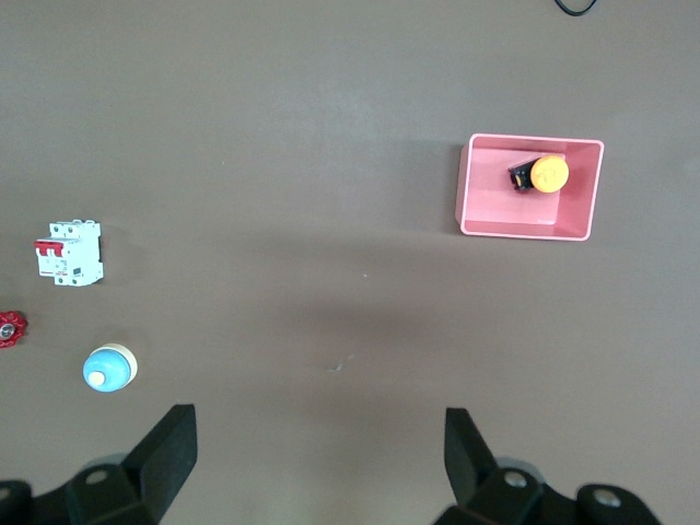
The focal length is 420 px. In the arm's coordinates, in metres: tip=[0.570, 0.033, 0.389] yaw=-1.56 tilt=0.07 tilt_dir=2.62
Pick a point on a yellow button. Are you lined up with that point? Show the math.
Yellow button: at (548, 175)
Going straight down, the gripper lands at: (351, 257)
Offset right in the picture: about 0.212 m
Offset up in the picture: about 0.099 m
Picture right, in the arm's axes = (cos(yaw), sin(yaw)) = (cos(-1.56), sin(-1.56)) = (0.011, -1.000)
Picture up, in the arm's axes = (-sin(yaw), cos(yaw)) = (1.000, 0.011)
Move = offset right * picture right + offset up * picture up = 0.212 * (0.011, -1.000) + 0.099 * (1.000, 0.011) = (0.101, -0.211) m
New position = tip + move = (0.570, 0.033) + (0.101, -0.211) = (0.671, -0.178) m
Distance to move = sqrt(0.101^2 + (-0.211)^2) = 0.234 m
Lined up (within 0.02 m)? 0.234 >= 0.02, so no
